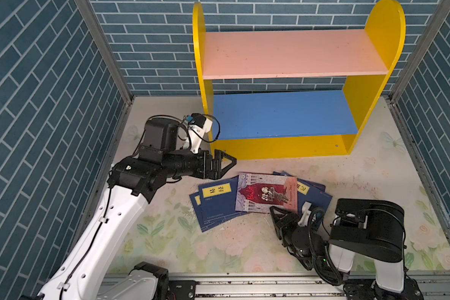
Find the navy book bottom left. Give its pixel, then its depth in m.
(195, 198), 0.927 m
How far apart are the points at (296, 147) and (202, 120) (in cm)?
50.3
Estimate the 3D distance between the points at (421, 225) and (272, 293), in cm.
51.6
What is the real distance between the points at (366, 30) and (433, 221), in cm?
63.9
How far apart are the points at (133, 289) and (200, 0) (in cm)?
84.4
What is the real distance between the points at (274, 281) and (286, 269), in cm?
4.5
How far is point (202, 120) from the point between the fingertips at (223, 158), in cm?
12.4
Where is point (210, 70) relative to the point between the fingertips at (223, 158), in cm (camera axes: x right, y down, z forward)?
-3.5, -23.1, 0.6
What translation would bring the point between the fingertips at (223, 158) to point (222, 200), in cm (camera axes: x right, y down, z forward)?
-2.0, 16.0, 18.6
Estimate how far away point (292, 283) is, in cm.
78.7
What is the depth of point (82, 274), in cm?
40.0
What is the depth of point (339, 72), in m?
0.736
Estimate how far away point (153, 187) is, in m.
0.511
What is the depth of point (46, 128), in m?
0.780
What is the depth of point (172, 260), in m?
0.818
